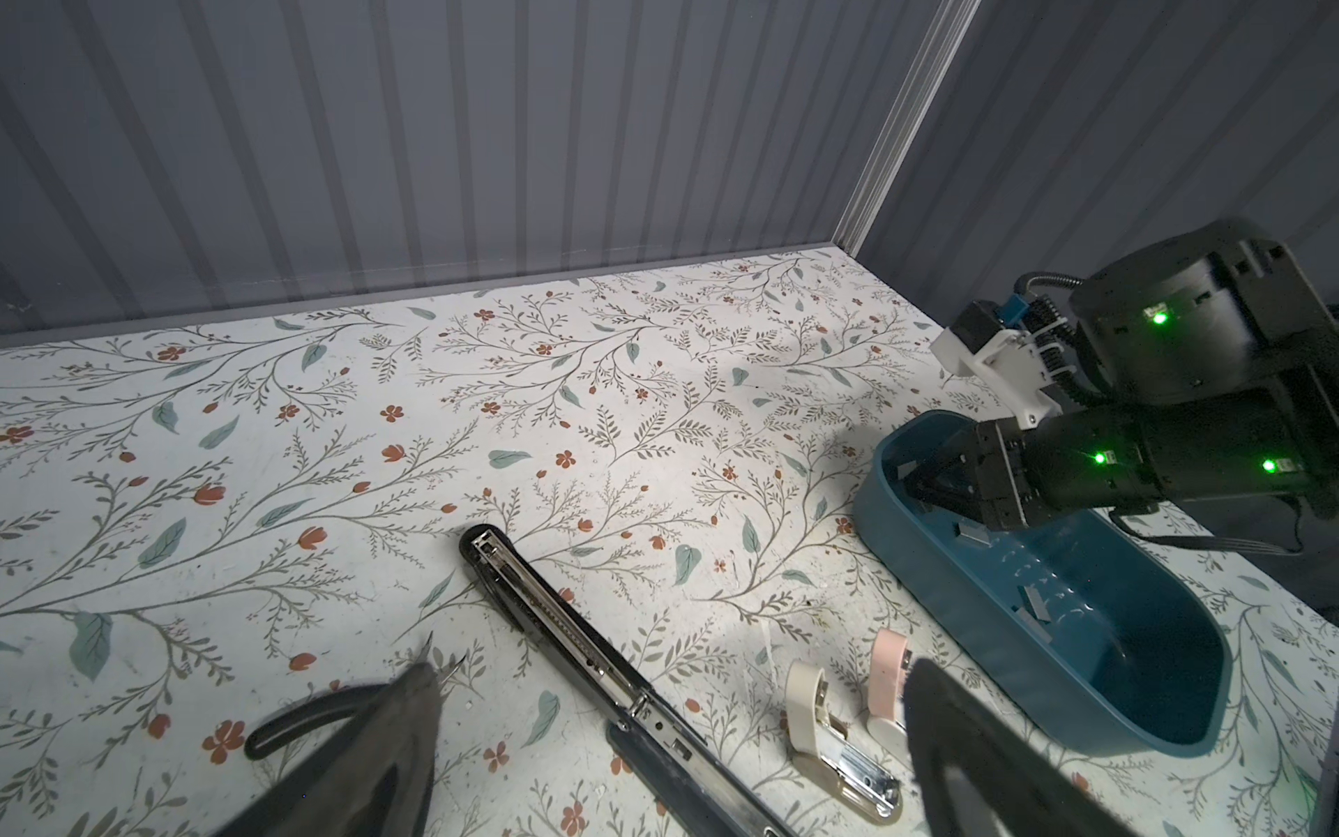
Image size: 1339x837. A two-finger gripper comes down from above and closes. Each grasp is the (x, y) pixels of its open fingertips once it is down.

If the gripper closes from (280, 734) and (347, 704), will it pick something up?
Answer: No

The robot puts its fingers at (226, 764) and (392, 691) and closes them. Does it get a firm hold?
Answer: Yes

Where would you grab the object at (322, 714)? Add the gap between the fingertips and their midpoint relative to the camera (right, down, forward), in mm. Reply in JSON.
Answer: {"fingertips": [[308, 686], [321, 753]], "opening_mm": 34, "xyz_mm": [-183, 145, 241]}

